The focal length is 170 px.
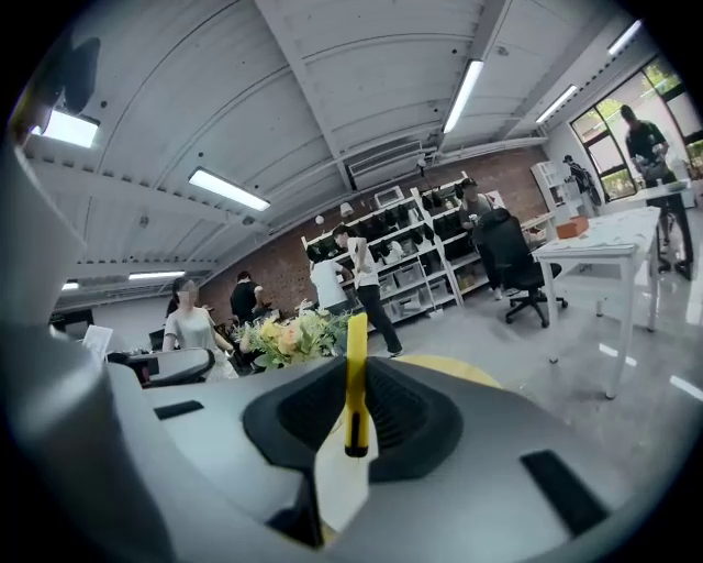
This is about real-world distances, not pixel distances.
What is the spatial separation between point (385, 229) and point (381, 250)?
37.7 cm

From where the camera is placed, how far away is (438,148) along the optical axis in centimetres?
245.8

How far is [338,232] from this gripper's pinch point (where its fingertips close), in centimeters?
191.3

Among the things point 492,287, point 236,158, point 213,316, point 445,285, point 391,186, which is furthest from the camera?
point 213,316

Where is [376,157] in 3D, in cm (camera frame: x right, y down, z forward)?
(33.8, -193.8, 231.6)

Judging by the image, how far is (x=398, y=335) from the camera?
2.343m

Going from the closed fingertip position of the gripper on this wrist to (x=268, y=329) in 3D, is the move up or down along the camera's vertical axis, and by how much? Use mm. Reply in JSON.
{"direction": "down", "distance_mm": 54}

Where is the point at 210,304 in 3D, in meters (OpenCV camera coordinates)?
(-4.383, 0.795, 4.025)

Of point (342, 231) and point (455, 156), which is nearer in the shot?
point (342, 231)

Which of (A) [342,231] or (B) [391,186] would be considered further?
(B) [391,186]

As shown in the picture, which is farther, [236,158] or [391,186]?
[391,186]

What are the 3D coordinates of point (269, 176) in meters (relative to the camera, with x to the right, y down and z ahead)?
(-1.288, -1.526, 2.098)

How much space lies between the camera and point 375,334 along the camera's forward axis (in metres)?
2.683

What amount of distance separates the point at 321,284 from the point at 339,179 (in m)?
2.211

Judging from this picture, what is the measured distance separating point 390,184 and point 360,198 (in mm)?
671

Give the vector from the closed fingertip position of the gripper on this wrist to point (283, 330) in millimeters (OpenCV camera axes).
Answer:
(-142, 57, 214)

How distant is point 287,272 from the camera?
11.756ft

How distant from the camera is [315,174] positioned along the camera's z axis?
2.527 m

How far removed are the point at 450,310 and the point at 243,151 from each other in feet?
11.708

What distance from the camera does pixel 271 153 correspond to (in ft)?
5.589

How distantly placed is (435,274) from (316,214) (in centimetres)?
259.3

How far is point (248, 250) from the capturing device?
356.7 centimetres

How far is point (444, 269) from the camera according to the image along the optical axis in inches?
97.51

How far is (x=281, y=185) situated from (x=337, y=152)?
109.9 centimetres

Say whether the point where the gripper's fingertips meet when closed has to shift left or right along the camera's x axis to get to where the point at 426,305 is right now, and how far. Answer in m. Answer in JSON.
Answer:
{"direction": "right", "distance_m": 1.132}

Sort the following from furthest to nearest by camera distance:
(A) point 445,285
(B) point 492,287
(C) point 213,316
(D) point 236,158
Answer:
(C) point 213,316 > (A) point 445,285 > (B) point 492,287 > (D) point 236,158

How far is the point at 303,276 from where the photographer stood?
3534mm
